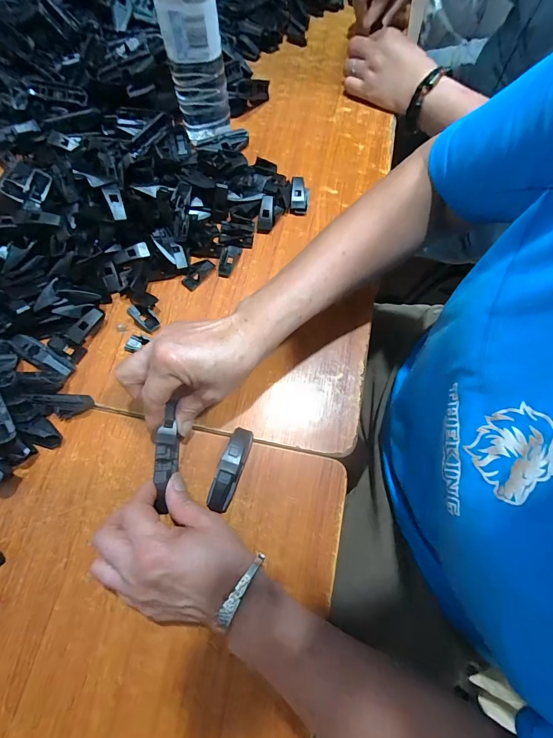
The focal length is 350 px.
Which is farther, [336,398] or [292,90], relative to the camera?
[292,90]

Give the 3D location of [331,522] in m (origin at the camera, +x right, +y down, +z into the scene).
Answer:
(0.050, 0.139, 0.315)

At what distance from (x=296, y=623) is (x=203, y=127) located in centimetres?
56.0

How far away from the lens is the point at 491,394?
8.97 inches

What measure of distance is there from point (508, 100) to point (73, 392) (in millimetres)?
435

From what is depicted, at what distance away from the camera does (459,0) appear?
81.4cm

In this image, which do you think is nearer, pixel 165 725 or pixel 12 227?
pixel 165 725

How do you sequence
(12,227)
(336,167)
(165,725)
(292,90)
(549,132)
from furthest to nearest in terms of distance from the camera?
(292,90) > (336,167) > (12,227) > (165,725) > (549,132)

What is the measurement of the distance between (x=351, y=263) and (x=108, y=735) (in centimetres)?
42.5

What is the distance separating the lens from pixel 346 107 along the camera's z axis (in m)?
0.510

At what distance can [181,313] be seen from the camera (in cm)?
39.1

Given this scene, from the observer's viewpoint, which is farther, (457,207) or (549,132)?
(457,207)

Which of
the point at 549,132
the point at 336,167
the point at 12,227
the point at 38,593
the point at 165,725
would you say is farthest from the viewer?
the point at 336,167

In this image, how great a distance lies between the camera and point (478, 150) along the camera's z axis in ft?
0.804

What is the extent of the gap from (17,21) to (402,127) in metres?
0.551

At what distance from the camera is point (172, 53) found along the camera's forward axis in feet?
1.251

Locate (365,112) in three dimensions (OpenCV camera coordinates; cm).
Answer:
(13.1, -37.6, 50.9)

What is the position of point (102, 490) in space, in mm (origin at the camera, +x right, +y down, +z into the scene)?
(-165, 114, 328)

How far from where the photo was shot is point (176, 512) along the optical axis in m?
0.292

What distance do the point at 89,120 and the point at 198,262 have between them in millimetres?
257

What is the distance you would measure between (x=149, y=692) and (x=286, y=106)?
27.49 inches

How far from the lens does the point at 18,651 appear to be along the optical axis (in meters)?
0.291

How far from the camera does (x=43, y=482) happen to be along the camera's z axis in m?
0.332
